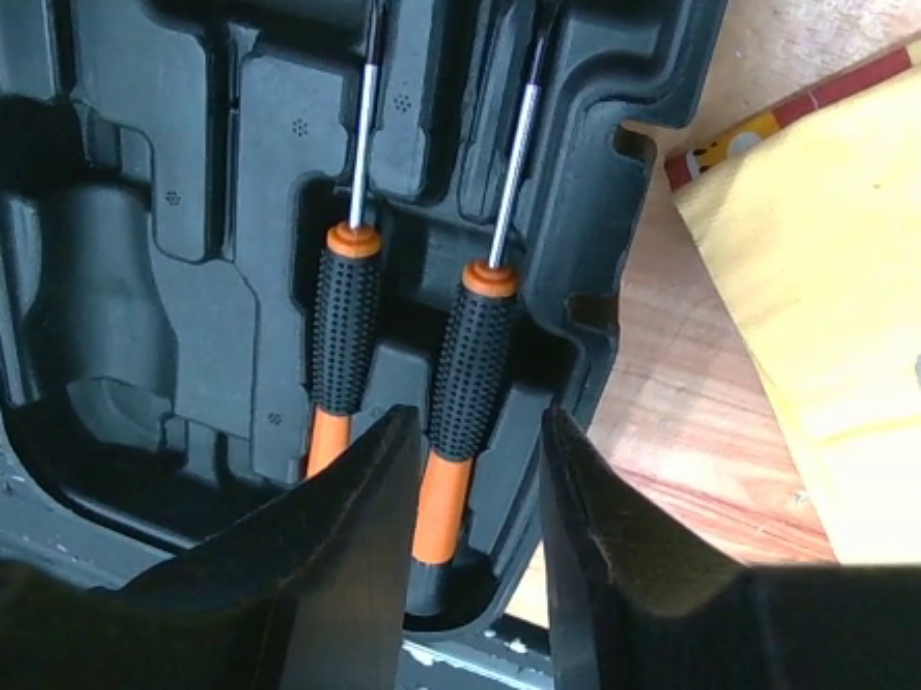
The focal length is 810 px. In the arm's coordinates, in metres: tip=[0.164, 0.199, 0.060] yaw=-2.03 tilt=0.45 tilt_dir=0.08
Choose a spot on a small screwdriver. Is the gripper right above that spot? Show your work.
Small screwdriver: at (469, 371)
Spot straight below the gripper: (506, 369)
Gap right in the image ≈ -0.007 m
Gap up in the image ≈ 0.000 m
Image right, in the arm's axes = (cos(yaw), sin(yaw)) = (cos(-2.03), sin(-2.03)) = (-0.443, -0.896)
Image up, in the arm's axes = (-sin(yaw), cos(yaw)) = (0.896, -0.443)
Move = gap right × image right + gap up × image up = -0.007 × (-0.443, -0.896) + 0.000 × (0.896, -0.443) = (0.003, 0.006) m
New position = tip + move = (0.164, 0.199) + (0.003, 0.006) = (0.167, 0.205) m
Distance to move = √(0.003² + 0.006²) = 0.007 m
Lined up (within 0.02 m)? 0.007 < 0.02, so yes
